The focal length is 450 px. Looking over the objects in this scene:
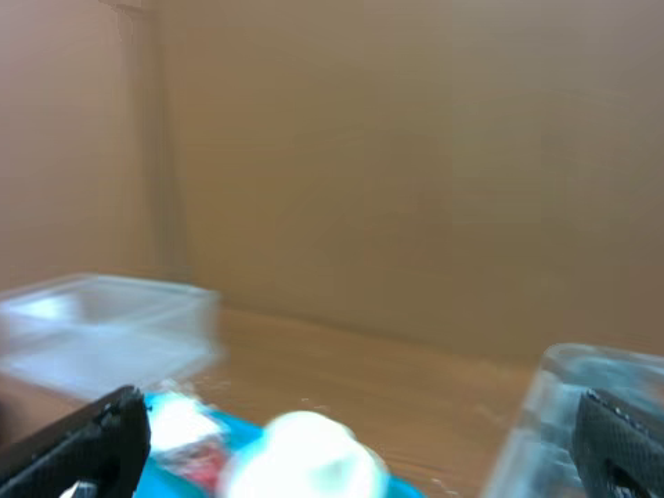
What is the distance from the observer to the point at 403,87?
65.5 centimetres

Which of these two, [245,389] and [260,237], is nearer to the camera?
[245,389]

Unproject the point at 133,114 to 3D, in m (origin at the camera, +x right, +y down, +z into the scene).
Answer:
(-0.432, -0.295, 1.004)

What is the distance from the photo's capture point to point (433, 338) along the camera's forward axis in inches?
27.67

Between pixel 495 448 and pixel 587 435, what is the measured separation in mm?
421

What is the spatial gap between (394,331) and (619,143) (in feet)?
1.396

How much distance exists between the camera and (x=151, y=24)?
100.1 cm

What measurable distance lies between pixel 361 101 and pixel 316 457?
53.6 centimetres

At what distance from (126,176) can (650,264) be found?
98.6cm

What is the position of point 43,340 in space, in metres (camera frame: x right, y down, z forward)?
(-0.427, 0.137, 0.690)

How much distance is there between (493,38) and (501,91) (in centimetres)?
6.9

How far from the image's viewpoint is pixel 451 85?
1.999 feet

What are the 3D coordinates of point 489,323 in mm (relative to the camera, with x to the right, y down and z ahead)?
(230, 108, 641)

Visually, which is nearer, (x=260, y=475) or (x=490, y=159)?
(x=260, y=475)

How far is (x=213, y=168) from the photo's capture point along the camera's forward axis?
0.953 m

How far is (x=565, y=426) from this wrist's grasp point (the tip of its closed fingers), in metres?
0.343

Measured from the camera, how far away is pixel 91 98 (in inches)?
36.70

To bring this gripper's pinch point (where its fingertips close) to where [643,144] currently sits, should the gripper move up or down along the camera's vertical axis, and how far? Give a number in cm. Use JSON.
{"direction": "up", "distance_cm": 15.4}

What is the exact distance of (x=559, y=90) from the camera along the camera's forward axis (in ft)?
1.741

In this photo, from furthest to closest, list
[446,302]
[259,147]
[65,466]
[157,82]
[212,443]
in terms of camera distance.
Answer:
[157,82]
[259,147]
[446,302]
[212,443]
[65,466]

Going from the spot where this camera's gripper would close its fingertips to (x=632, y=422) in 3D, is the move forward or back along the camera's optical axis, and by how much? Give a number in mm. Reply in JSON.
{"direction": "back", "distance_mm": 21}

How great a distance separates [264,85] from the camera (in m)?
0.822

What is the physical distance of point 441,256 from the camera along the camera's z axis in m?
0.669

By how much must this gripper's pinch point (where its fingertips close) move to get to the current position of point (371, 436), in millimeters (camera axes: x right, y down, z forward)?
(38, 173, 399)

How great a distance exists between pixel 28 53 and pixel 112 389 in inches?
24.97

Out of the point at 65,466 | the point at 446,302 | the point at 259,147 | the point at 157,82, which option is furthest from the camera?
the point at 157,82

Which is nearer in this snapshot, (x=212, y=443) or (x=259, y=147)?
(x=212, y=443)
